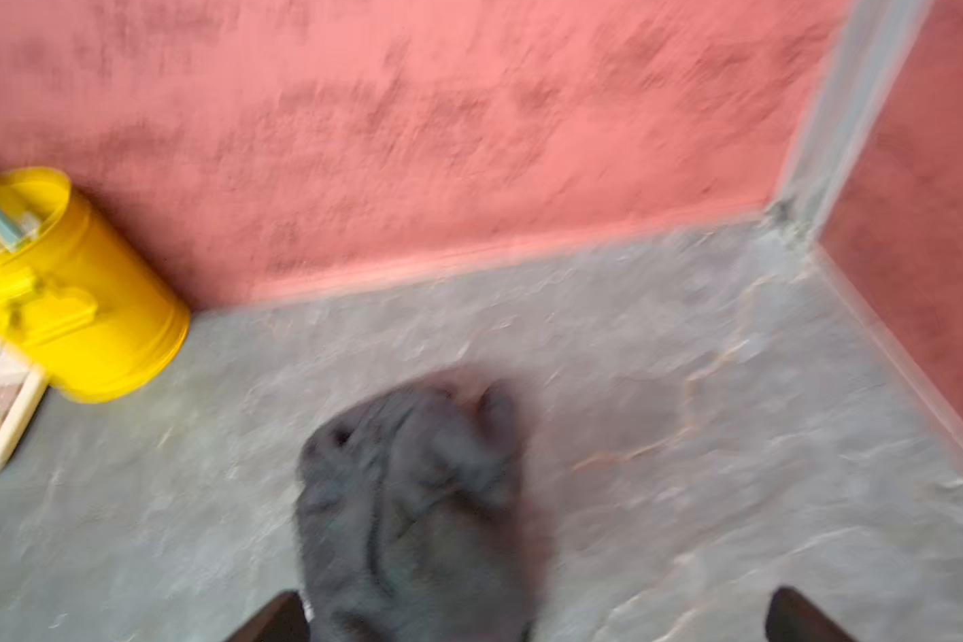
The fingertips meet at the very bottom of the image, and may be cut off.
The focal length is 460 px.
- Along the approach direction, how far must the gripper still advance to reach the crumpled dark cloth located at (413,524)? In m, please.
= 0.117
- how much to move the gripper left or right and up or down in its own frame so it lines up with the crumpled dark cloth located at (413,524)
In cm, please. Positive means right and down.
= [-6.6, 9.0]
